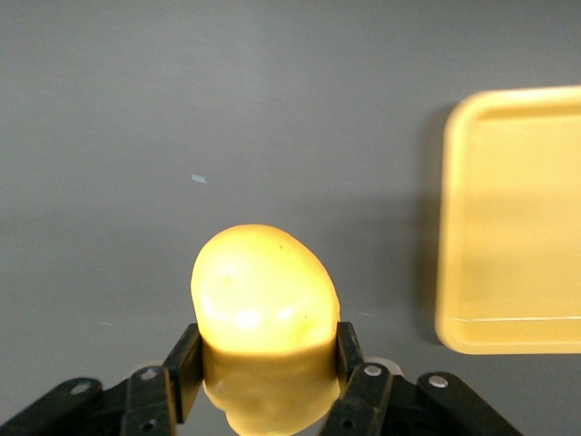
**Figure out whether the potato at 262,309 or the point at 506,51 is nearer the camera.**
potato at 262,309

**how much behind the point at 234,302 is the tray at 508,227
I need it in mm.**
221

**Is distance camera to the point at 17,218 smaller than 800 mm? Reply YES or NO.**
YES.

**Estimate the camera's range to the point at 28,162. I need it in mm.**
373

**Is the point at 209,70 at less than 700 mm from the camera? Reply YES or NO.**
YES.

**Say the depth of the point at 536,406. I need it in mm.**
411

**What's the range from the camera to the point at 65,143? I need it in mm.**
366

